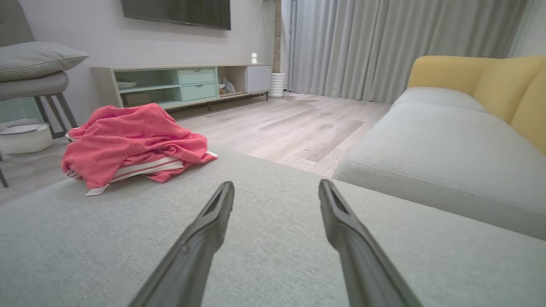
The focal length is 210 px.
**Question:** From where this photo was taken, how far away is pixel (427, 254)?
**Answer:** 23 centimeters

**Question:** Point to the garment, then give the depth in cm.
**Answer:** (128, 143), 32 centimeters

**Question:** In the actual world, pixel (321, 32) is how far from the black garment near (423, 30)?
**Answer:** Not in the image

